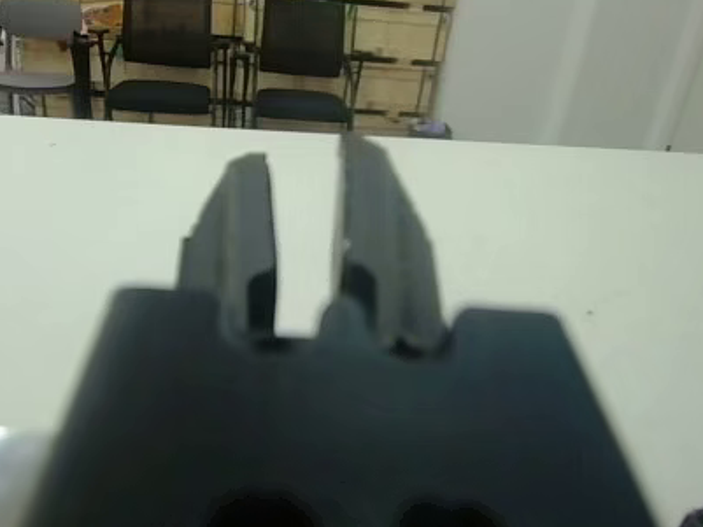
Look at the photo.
Input: Which is closer to the camera if you compare the surface at (130, 240) and the surface at (598, 76)?
Output: the surface at (130, 240)
Input: in the picture how much farther away the surface at (633, 125) is than the surface at (55, 135)
Roughly is fine. Don't use digits.
Output: one hundred eighty-nine centimetres
Input: Camera distance of the surface at (484, 272)? Roughly is fine. Don't use digits.
Output: thirty-eight centimetres
